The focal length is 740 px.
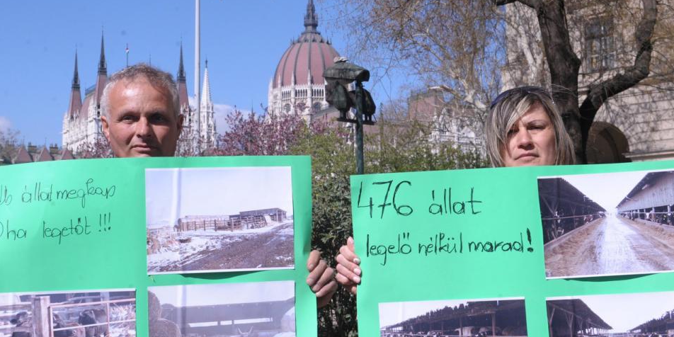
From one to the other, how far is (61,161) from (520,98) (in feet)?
4.96

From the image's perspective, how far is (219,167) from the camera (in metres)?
2.26

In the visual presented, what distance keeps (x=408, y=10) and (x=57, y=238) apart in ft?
26.0

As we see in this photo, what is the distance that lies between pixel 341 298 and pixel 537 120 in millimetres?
6114

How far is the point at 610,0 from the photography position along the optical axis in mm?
10557

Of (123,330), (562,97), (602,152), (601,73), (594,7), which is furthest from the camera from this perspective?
(602,152)

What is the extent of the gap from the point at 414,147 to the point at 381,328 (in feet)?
47.8

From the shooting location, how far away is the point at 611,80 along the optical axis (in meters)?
9.85

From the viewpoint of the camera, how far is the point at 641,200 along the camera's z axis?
7.70ft

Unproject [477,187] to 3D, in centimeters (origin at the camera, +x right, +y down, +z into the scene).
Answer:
(45, 6, 236)

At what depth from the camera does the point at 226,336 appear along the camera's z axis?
2209 millimetres

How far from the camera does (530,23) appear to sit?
16.8 m

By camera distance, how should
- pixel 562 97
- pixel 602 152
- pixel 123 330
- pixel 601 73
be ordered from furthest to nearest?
pixel 602 152
pixel 601 73
pixel 562 97
pixel 123 330

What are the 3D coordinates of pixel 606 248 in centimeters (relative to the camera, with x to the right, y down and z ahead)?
(84, 25, 232)

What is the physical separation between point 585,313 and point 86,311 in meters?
1.51

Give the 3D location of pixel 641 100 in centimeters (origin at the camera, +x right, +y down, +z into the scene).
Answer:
(1008, -226, 2491)

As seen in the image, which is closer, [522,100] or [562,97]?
[522,100]

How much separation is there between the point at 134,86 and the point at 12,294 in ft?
2.59

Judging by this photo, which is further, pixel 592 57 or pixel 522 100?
pixel 592 57

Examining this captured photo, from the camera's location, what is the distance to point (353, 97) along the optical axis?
11.4 m

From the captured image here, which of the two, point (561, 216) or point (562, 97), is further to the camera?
point (562, 97)

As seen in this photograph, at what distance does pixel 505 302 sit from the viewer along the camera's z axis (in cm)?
228

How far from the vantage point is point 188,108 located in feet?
175
